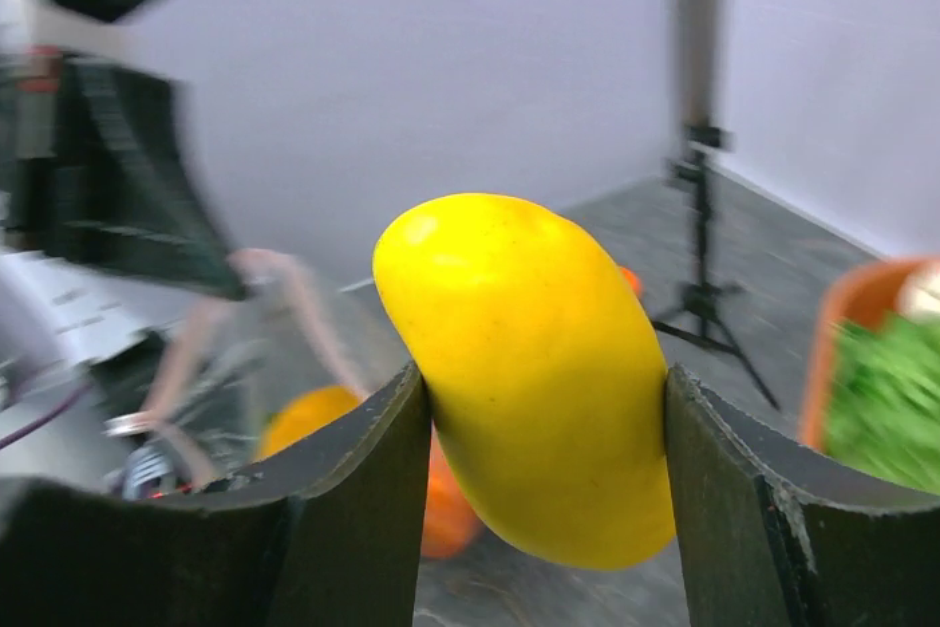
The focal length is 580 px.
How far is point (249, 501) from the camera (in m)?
0.061
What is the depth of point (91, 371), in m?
0.469
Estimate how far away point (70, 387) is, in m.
0.713
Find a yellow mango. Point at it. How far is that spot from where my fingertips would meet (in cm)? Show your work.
Where the fingertips would meet: pixel (552, 372), depth ~ 15.0 cm
Yellow mango: pixel (512, 304), depth ~ 11.8 cm
Forward = object depth - fingertip depth = 11.8 - 15.0 = -3.2 cm
Right of the fingertips ~ -0.8 cm
Down from the fingertips ~ -1.7 cm
Straight-line distance = sqrt(forward**2 + right**2 + down**2) = sqrt((-3.2)**2 + (-0.8)**2 + (-1.7)**2) = 3.7 cm
